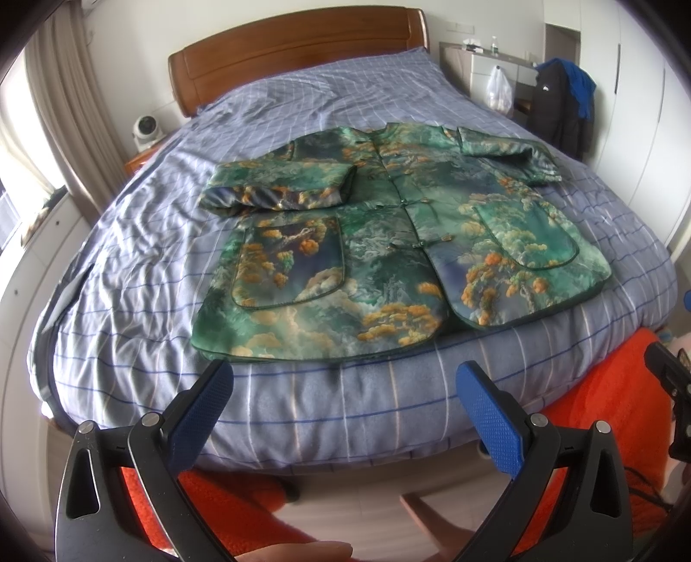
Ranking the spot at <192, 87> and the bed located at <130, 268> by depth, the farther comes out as the spot at <192, 87>.
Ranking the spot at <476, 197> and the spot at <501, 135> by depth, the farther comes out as the spot at <501, 135>.
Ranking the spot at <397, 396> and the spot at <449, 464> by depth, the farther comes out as the spot at <449, 464>.
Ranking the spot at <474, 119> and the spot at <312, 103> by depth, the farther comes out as the spot at <312, 103>.
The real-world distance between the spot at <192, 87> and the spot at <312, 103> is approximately 49in.
